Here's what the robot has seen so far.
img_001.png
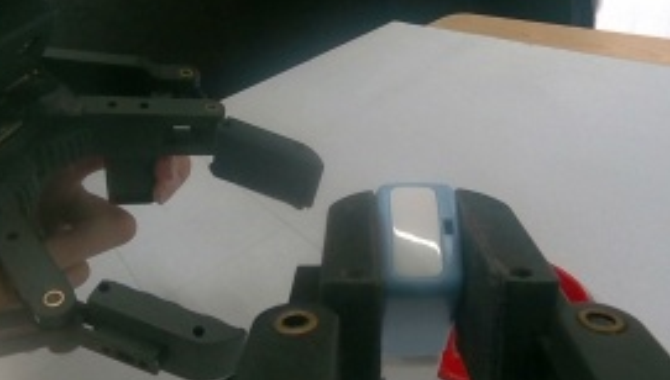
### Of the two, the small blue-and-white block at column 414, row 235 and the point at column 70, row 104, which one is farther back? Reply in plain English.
I'd go with the point at column 70, row 104.

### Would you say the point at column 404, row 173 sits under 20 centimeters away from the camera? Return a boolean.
False

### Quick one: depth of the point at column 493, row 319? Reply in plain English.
Roughly 7.3 centimeters from the viewpoint.

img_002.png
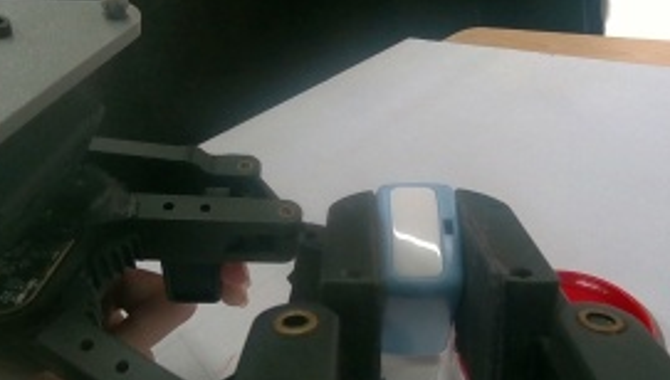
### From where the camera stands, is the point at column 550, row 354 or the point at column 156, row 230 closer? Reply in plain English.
the point at column 550, row 354

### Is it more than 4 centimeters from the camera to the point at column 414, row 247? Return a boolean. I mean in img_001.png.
True

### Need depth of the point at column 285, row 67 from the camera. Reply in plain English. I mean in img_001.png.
The camera is 134.3 centimeters from the point at column 285, row 67.

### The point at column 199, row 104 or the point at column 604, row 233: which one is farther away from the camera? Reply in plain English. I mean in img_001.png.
The point at column 604, row 233, it's more distant.

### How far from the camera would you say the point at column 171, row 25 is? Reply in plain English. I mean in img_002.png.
About 114.0 centimeters.

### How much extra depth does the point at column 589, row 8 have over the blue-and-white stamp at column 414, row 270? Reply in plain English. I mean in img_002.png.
Looks like 131.8 centimeters.

